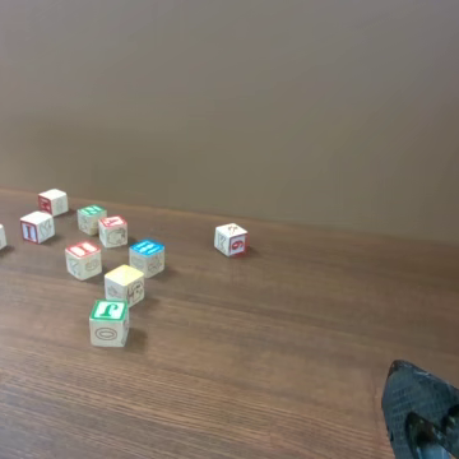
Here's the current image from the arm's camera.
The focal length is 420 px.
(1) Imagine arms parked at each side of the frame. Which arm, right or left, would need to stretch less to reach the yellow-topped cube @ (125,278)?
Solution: left
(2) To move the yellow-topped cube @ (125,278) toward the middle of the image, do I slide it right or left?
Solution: right
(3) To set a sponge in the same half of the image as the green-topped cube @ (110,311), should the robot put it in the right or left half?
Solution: left
